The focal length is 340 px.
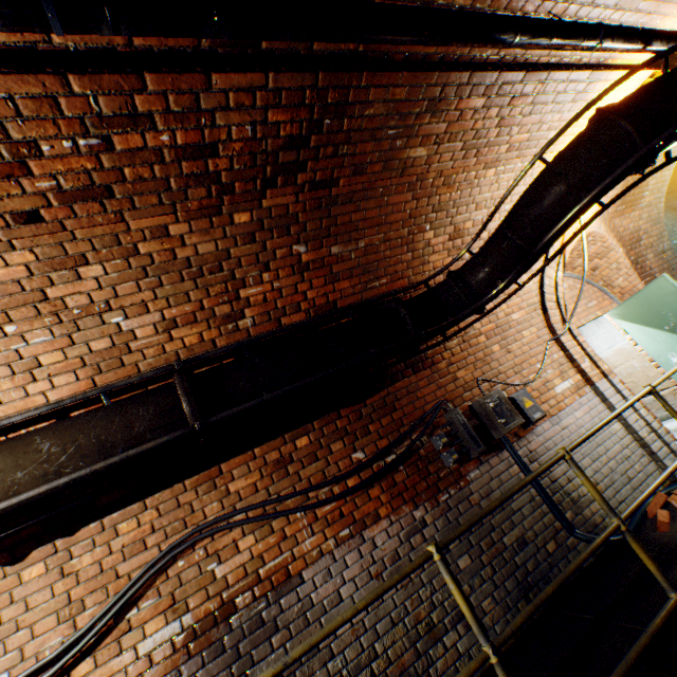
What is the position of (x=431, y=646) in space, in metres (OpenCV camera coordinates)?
(0.78, 2.59, 2.85)

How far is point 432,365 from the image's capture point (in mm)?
4086

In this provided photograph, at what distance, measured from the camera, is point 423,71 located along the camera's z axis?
2.29m

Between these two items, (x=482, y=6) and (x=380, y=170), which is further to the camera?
(x=380, y=170)

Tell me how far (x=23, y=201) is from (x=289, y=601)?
131 inches

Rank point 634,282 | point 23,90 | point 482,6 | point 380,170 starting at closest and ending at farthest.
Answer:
point 23,90 → point 482,6 → point 380,170 → point 634,282

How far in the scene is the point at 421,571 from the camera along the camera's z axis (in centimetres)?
311

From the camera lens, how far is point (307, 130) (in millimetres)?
2238

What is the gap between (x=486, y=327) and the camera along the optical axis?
4.50m

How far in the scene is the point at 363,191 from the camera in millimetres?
3070

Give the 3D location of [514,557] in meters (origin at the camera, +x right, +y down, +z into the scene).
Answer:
(1.73, 2.16, 3.33)

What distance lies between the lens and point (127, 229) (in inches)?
90.1

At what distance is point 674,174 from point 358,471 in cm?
1195

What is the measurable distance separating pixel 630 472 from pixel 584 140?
3.91m

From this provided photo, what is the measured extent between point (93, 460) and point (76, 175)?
66.8 inches

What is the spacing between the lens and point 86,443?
7.04 feet

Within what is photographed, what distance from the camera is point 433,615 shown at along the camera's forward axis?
2961mm

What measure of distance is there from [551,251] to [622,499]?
3290 millimetres

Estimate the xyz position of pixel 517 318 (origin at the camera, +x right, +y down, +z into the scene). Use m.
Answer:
(2.51, -0.27, 4.74)

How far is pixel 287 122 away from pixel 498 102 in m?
1.94

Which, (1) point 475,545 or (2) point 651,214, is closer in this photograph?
(1) point 475,545

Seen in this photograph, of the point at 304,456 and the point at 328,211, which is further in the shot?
the point at 304,456

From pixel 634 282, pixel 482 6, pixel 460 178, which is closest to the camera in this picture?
pixel 482 6
